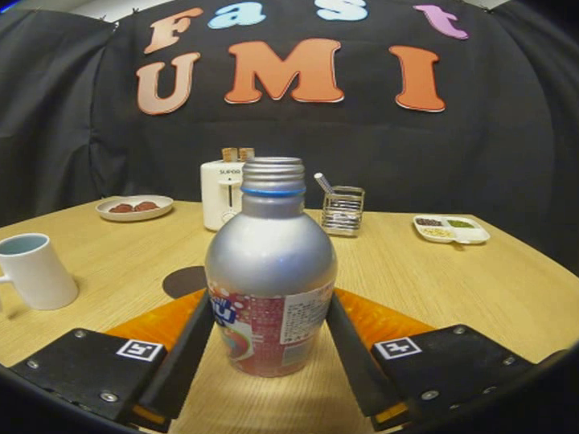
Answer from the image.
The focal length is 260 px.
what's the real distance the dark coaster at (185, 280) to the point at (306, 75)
703 mm
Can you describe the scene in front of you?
My gripper's two fingers are around a silver metal bottle with a pinkish-red label, above a light wooden table. Behind it are a white toaster with bread in it, a plate of brown food, a wire rack, a divided dish and a mug off to the left. A black cloth hangs at the back with colourful letters on it.
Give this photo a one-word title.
Bottle
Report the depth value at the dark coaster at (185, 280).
299 mm
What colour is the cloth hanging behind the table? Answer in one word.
Black
